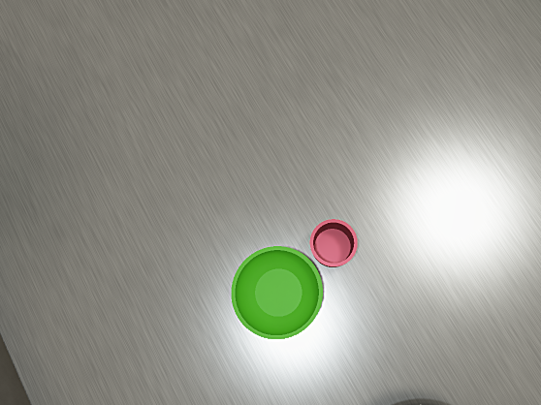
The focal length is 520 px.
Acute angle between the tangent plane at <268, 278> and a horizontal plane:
1 degree
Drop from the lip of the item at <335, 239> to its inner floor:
39 millimeters
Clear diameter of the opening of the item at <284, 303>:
90 millimeters
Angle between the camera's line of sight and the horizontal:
78 degrees
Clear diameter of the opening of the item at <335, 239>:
44 millimeters
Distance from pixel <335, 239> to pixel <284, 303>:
92 millimeters
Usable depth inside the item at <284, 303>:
25 millimeters
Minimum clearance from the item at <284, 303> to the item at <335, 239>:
5 millimeters
